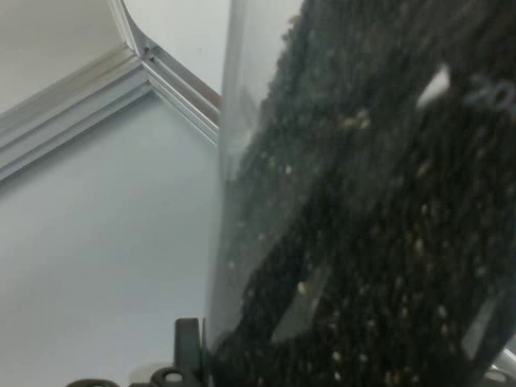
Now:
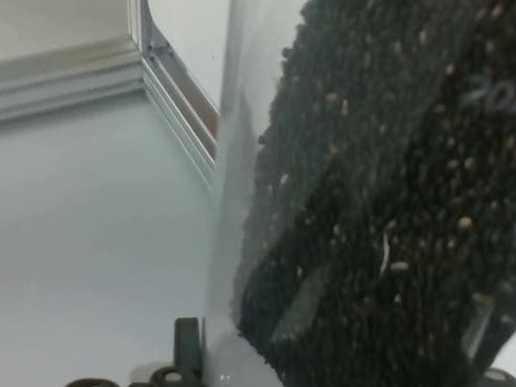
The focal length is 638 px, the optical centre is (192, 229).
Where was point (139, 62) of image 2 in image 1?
[140, 67]
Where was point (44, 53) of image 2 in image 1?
[50, 86]
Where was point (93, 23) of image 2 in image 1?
[87, 43]
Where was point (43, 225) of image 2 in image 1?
[94, 251]
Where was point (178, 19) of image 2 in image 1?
[158, 20]
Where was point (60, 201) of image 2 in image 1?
[103, 223]
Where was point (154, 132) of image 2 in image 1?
[174, 129]
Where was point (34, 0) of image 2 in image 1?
[26, 39]
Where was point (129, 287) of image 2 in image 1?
[188, 287]
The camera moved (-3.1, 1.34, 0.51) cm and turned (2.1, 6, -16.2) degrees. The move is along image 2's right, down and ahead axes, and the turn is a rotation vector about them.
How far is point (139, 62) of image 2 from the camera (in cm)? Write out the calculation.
Same point in image 1: (140, 67)
Lens distortion: small
With the camera's turn undone = (140, 67) rotated by (-2.1, -6, 16.2) degrees = (118, 72)
Shift in x = 118 − 139 = -21 px
Pixels from centre = 118 − 192 = -74 px
Depth = (focal length × move right − pixels from centre × move ahead) ÷ shift = (638 × (-3.1) − (-74) × 0.51) ÷ (-21) = (-1977.8 − (-37.74)) ÷ (-21) = -1940.06 ÷ (-21) = 92.4 cm
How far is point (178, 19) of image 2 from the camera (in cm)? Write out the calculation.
Same point in image 1: (158, 20)
Lens distortion: small
With the camera's turn undone = (158, 20) rotated by (-2.1, -6, 16.2) degrees = (148, 34)
Shift in x = 148 − 178 = -30 px
Pixels from centre = 148 − 192 = -44 px
Depth = (focal length × move right − pixels from centre × move ahead) ÷ shift = (638 × (-3.1) − (-44) × 0.51) ÷ (-30) = (-1977.8 − (-22.44)) ÷ (-30) = -1955.36 ÷ (-30) = 65.2 cm
